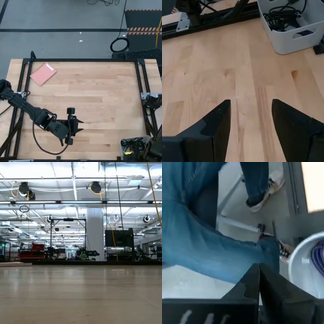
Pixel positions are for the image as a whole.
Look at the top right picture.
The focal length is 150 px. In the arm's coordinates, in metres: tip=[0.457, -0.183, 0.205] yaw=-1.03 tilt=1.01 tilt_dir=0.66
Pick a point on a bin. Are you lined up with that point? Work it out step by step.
Bin: at (308, 18)
Spot straight below the gripper: (264, 158)
Offset right in the picture ~ 0.165 m
Offset up in the picture ~ 0.347 m
Picture right, in the arm's axes = (cos(yaw), sin(yaw)) = (cos(-1.03), sin(-1.03)) = (0.515, -0.857)
Picture up, in the arm's axes = (-sin(yaw), cos(yaw)) = (0.857, 0.515)
Move = offset right * picture right + offset up * picture up = 0.165 * (0.515, -0.857) + 0.347 * (0.857, 0.515) = (0.382, 0.037) m
New position = tip + move = (0.457, -0.183) + (0.382, 0.037) = (0.839, -0.146) m
Length of the move = sqrt(0.382**2 + 0.037**2) = 0.384 m
Lined up (within 0.02 m)? 0.384 >= 0.02, so no
